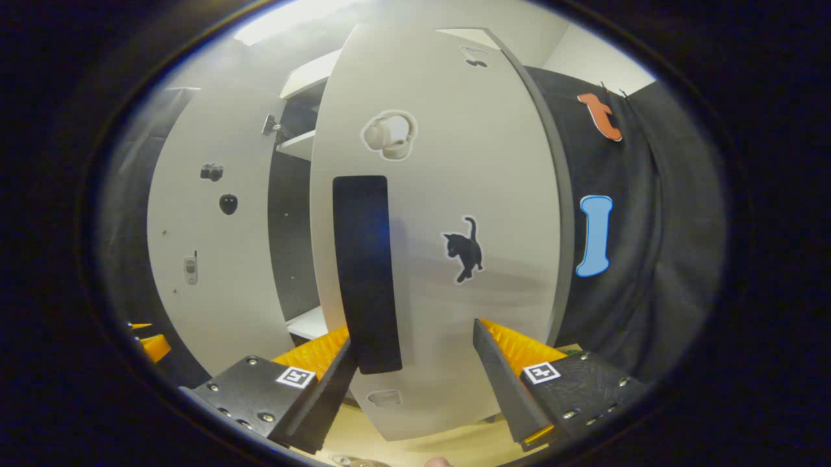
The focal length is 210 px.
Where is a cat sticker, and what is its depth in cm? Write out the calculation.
Position in the image: (463, 245)
Edges: (445, 253), (480, 246)
Span in pixels = √((480 − 445)² + (253 − 246)²) = 36 px
Real span ≈ 2.7 cm
Distance from the camera = focal length × real span ÷ span in pixels = 210 × 2.7 ÷ 36 = 15.8 cm
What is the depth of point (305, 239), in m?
0.458
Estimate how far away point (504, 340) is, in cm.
10.7
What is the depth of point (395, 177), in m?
0.144
